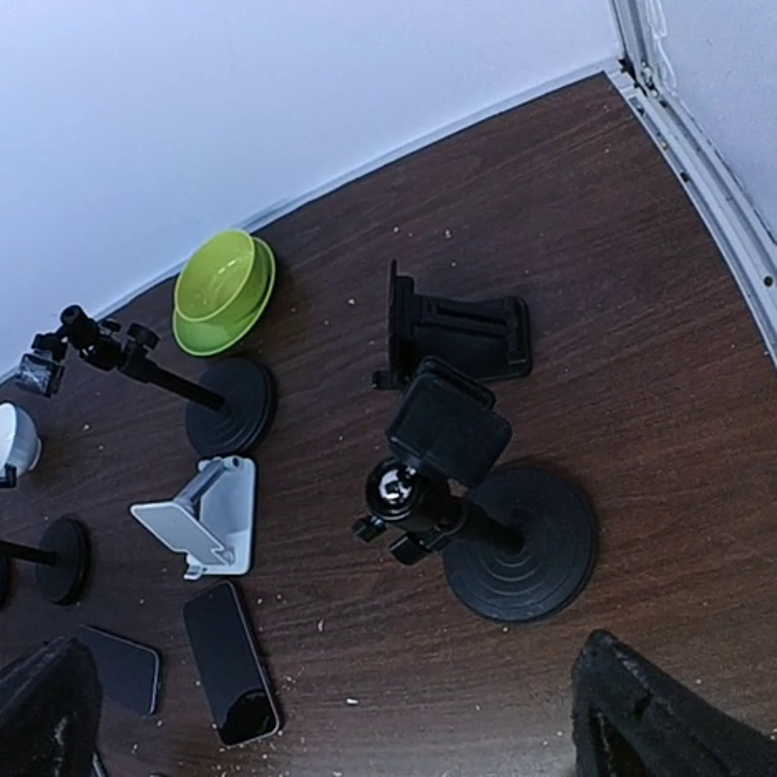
Q: Lateral shift needed to align the end effector with the phone located at 233,673?
A: 83 mm to the left
Q: How much does the wrist need to advance for the fingertips to be even with the phone located at 233,673?
A: 241 mm
